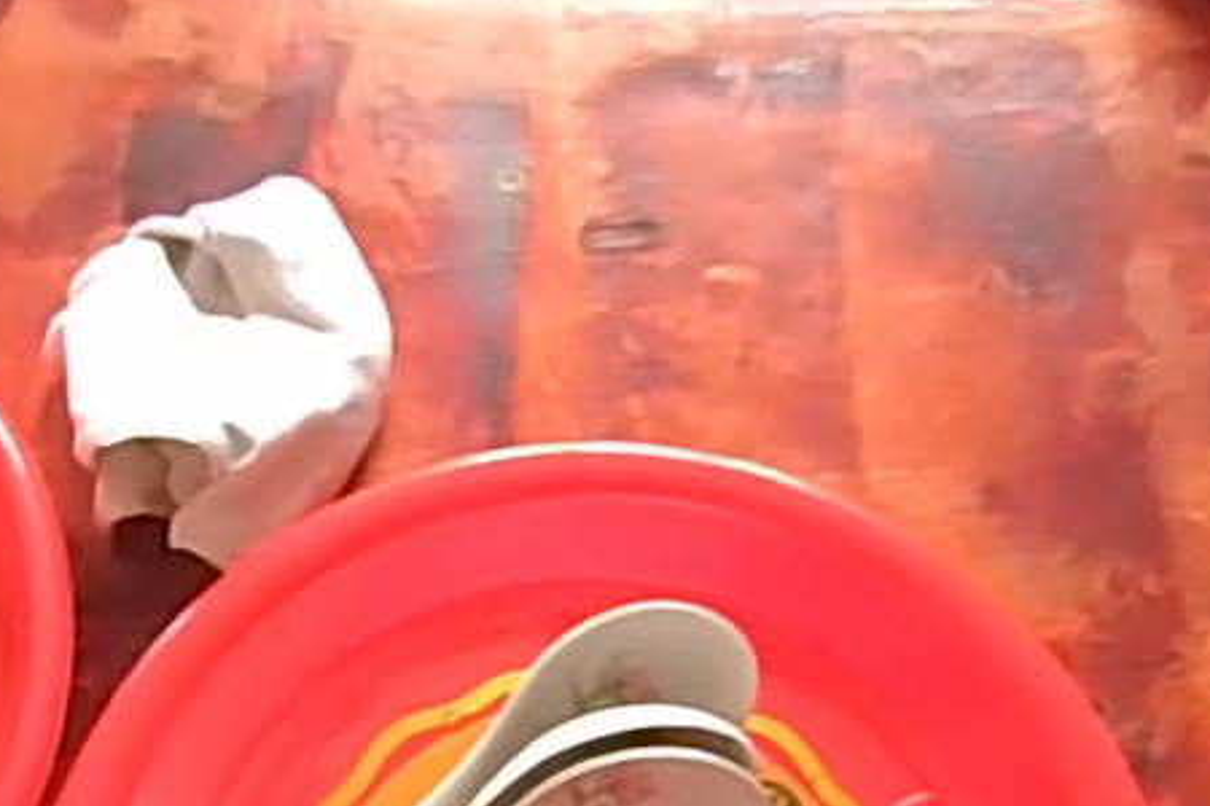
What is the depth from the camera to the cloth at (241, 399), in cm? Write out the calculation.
Edge pixels: (221, 199), (221, 572)
Real span across the line of sight ≈ 9.8 cm
Apparent span = 572 - 199 = 373 px
Focal length ≈ 1730 px
Depth = focal length * real span / apparent span = 1730 * 9.8 / 373 = 45.5 cm
